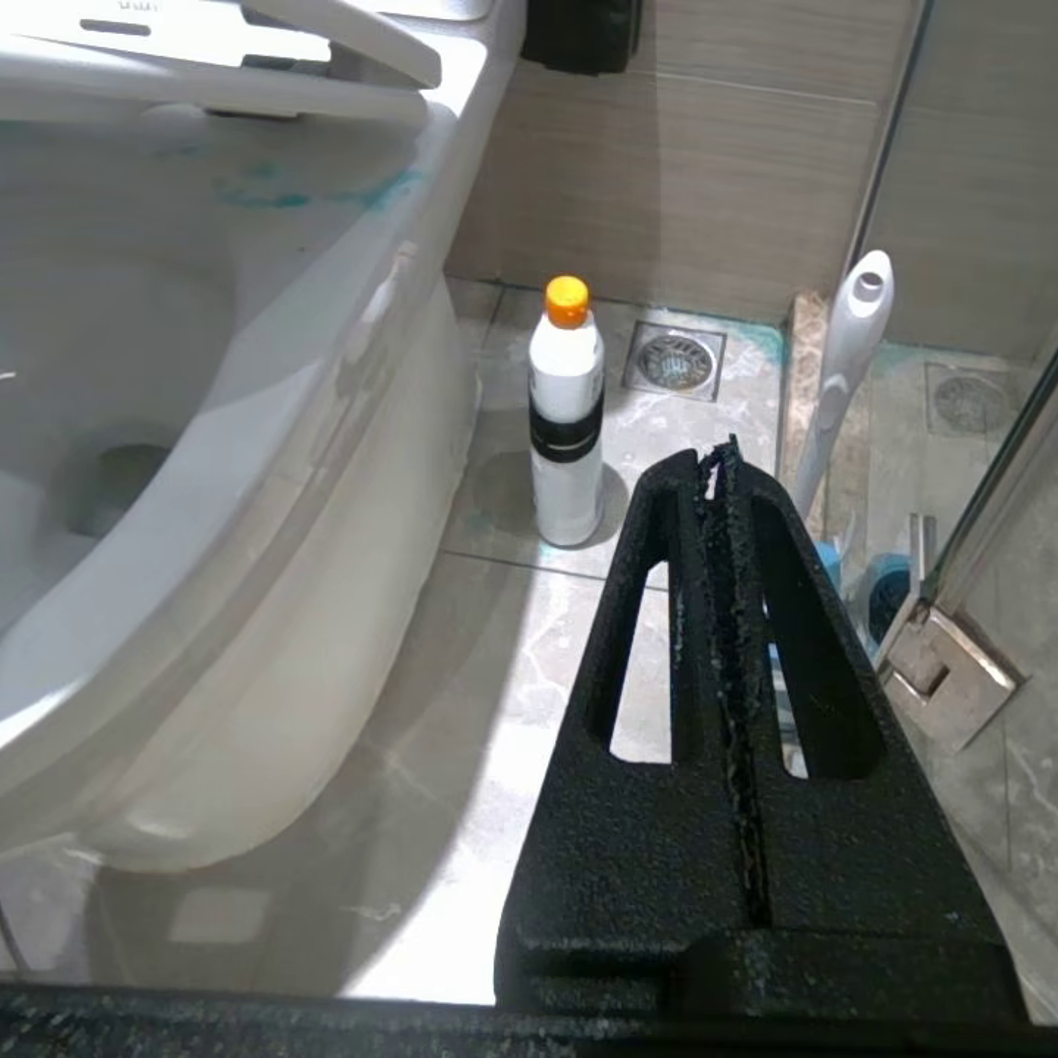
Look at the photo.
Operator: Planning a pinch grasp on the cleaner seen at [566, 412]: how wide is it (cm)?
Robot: Somewhere near 5.9 cm.
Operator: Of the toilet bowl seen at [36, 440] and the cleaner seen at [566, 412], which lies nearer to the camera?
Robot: The nearer one is the toilet bowl.
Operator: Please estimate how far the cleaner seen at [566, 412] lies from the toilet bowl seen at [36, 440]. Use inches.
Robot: Looks like 14.4 in.
